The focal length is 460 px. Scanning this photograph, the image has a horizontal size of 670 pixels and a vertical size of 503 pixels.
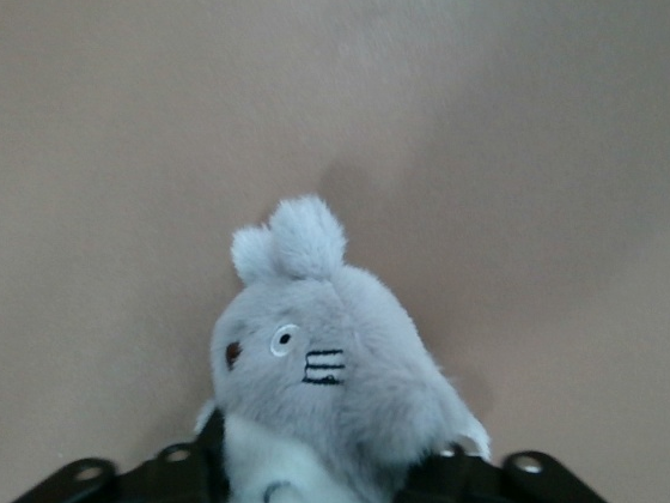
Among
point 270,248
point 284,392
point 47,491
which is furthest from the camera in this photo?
point 270,248

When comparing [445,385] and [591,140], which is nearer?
[445,385]

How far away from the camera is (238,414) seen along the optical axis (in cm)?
12.8

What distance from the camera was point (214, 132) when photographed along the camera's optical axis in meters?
0.177

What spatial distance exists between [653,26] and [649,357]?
135 millimetres

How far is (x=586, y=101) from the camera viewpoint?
177 millimetres

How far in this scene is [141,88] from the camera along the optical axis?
0.574 feet

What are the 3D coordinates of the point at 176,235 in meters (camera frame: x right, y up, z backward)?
(-0.061, 0.006, -0.182)

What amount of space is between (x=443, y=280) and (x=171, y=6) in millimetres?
148

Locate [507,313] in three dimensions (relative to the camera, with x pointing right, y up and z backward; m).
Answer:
(0.071, -0.025, -0.189)

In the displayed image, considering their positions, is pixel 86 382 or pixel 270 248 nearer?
pixel 270 248

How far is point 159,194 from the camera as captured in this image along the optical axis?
0.590 feet

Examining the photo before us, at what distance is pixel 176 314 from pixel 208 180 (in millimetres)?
55

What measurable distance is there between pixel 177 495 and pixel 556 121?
0.176 m

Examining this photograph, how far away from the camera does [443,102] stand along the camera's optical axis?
6.94 inches

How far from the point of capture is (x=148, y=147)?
178mm

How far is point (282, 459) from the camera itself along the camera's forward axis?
0.118 m

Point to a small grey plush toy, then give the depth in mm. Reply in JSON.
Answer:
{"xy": [326, 381], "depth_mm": 125}
